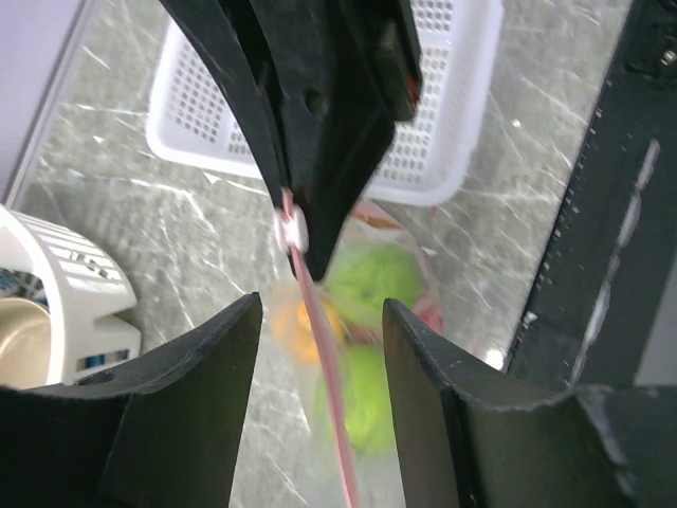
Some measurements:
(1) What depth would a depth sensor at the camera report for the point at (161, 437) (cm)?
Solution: 6.9 cm
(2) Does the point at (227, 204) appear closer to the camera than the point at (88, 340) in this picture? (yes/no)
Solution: No
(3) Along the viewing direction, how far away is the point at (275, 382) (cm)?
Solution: 50.5 cm
